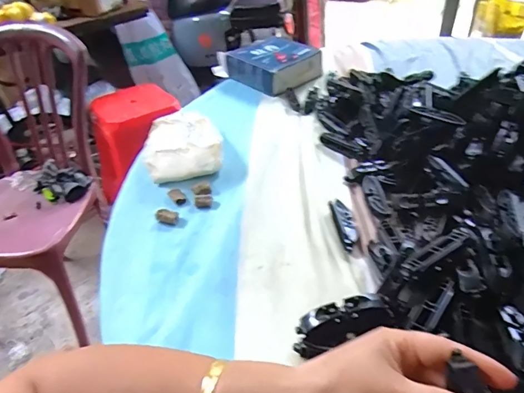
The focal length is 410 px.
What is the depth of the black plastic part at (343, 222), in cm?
46.7
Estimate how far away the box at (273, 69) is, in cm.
81.0
